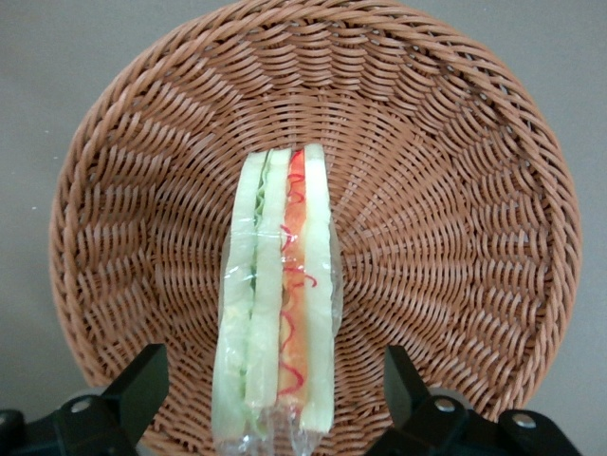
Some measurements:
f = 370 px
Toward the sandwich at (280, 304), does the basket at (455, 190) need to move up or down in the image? down
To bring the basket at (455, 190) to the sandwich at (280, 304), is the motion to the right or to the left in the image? left
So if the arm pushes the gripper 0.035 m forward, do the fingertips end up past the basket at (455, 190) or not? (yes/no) no
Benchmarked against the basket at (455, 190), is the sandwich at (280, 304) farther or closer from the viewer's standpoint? closer
